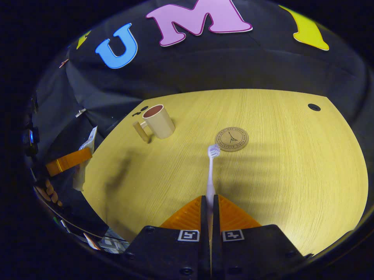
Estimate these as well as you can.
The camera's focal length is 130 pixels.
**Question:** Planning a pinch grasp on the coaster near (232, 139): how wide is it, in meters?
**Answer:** 0.090 meters

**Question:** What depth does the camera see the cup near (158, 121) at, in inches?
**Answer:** 14.2 inches

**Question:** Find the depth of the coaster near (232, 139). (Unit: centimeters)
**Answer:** 34.3 centimeters

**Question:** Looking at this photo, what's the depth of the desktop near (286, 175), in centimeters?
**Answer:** 22.9 centimeters

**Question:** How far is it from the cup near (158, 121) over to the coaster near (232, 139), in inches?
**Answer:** 8.9 inches

